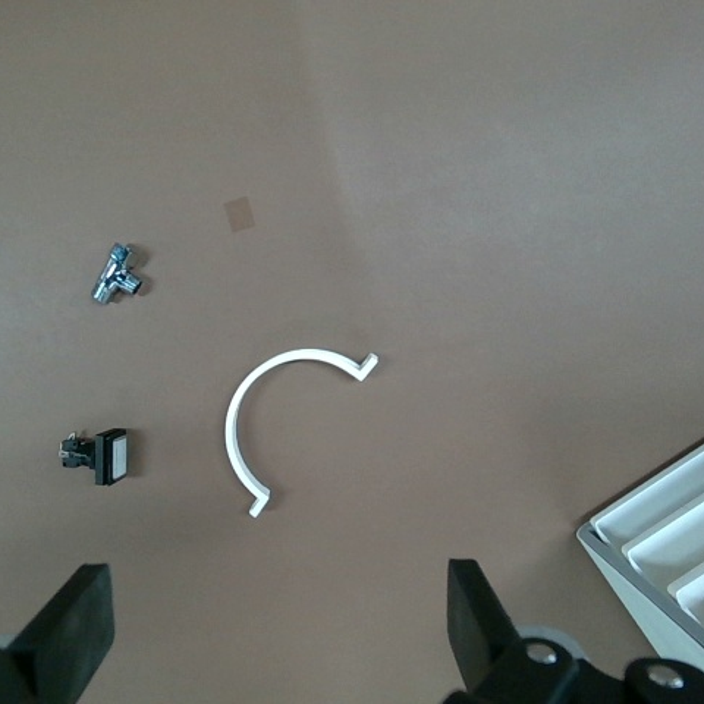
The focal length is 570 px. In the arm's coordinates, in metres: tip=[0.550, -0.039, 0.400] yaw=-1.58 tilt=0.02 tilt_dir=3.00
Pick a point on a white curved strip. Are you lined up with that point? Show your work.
White curved strip: at (299, 355)
Where the gripper would land: (309, 376)
Offset right in the picture ≈ -0.009 m
Offset up in the picture ≈ 0.022 m
Picture right, in the arm's axes = (cos(yaw), sin(yaw)) = (cos(-1.58), sin(-1.58)) = (-0.009, -1.000)
Picture up, in the arm's axes = (-sin(yaw), cos(yaw)) = (1.000, -0.009)
Move = offset right × picture right + offset up × picture up = -0.009 × (-0.009, -1.000) + 0.022 × (1.000, -0.009) = (0.022, 0.009) m
New position = tip + move = (0.550, -0.039) + (0.022, 0.009) = (0.572, -0.030) m
Distance to move = √(0.022² + 0.009²) = 0.024 m
Lined up (within 0.02 m)? 0.024 ≥ 0.02, so no
